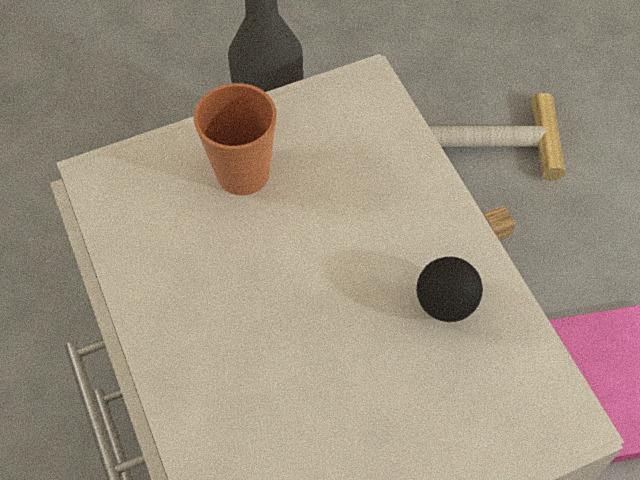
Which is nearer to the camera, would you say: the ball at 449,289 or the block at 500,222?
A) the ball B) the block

A

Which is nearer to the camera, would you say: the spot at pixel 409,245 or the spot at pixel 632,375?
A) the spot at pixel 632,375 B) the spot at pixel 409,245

B

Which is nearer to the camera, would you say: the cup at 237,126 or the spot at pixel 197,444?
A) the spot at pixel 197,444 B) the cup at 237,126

A

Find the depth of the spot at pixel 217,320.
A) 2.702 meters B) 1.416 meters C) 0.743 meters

C

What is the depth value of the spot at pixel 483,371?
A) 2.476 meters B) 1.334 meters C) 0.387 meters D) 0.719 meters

D

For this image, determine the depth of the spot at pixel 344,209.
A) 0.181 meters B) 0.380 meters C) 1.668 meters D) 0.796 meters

D

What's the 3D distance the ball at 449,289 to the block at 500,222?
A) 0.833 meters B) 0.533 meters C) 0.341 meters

C

